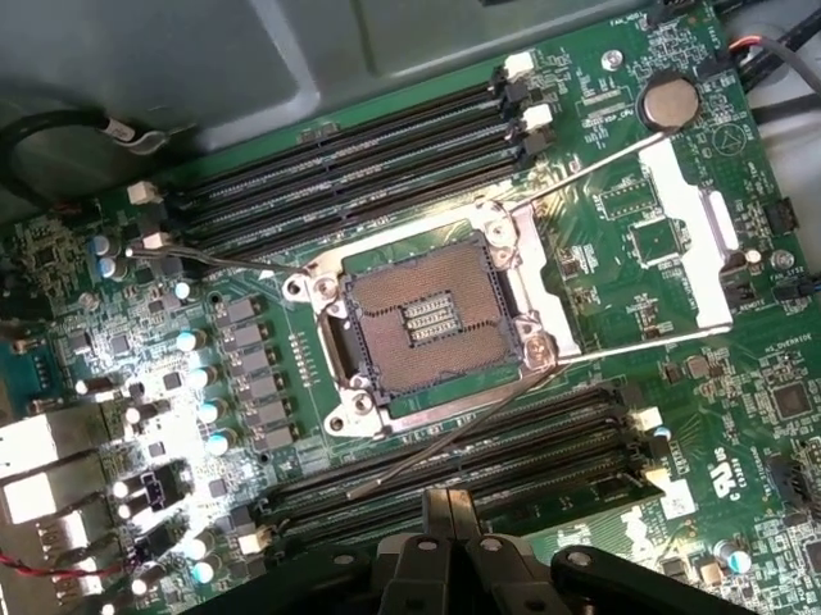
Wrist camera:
what is distance of the empty CPU socket located at [422, 327] to the camera
Answer:
7.8 in
Set the gripper width for the empty CPU socket located at [422, 327]: how wide is it?
Answer:
2.3 in
At what distance from the camera does the slot bank located at [449, 468] appear?
Answer:
7.6 in
